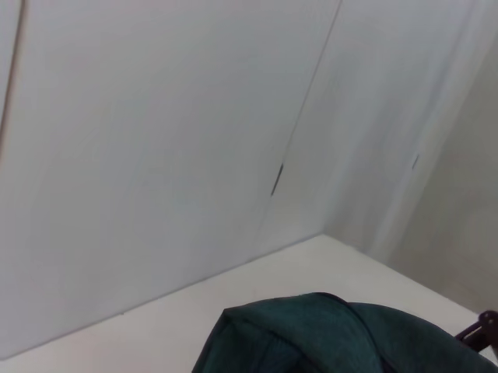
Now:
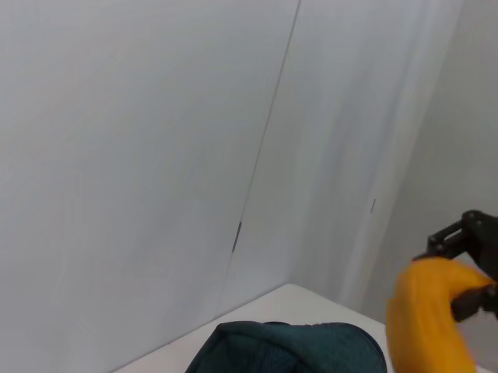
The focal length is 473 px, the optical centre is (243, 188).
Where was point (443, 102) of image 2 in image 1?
out of view
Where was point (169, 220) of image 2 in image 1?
[212, 157]
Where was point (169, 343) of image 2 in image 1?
[203, 281]
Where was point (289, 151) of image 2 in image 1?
[338, 96]
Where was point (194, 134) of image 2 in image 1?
[243, 66]
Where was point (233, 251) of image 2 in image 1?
[272, 195]
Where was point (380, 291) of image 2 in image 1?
[411, 251]
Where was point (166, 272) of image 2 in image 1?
[205, 210]
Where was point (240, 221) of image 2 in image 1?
[282, 166]
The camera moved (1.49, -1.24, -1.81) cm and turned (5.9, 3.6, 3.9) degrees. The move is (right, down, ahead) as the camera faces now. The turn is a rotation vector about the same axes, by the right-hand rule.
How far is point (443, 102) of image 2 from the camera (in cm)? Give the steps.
In image 1: out of view, so can't triangulate
Depth ≈ 150.0 cm
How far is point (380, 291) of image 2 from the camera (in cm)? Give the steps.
In image 1: (411, 251)
Lens distortion: small
With the camera's turn undone = (411, 251) rotated by (-5.9, -3.6, -3.9) degrees = (386, 289)
Disparity in x = 386 - 380 = 6 px, too small to triangulate
Depth ≈ 160.0 cm
